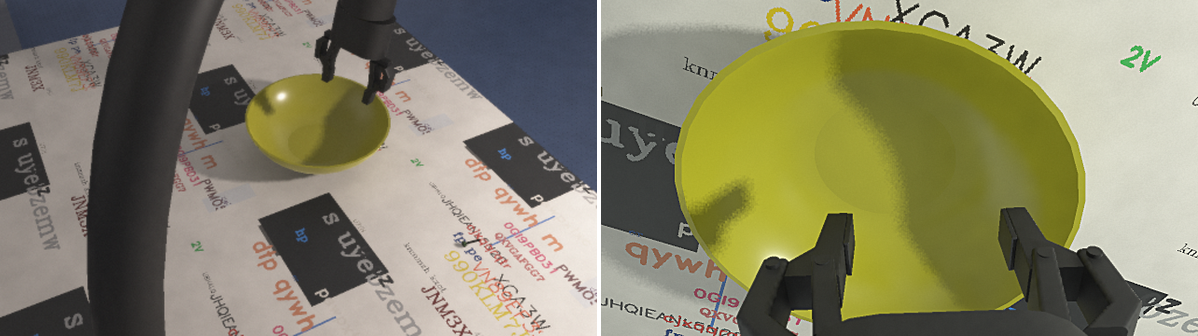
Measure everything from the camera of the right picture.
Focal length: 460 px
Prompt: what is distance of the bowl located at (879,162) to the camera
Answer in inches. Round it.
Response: 10 inches

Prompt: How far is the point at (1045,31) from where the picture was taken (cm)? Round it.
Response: 21 centimetres

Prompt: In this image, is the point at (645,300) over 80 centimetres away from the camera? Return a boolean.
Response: False

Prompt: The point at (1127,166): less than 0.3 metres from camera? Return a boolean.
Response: True

